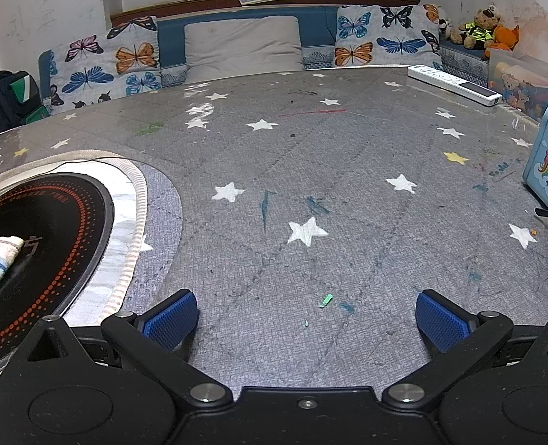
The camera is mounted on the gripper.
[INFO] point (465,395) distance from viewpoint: 2.0 inches.
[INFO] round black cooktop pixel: (36,237)
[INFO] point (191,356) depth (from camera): 5.3 inches.
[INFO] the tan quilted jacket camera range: No tan quilted jacket visible.
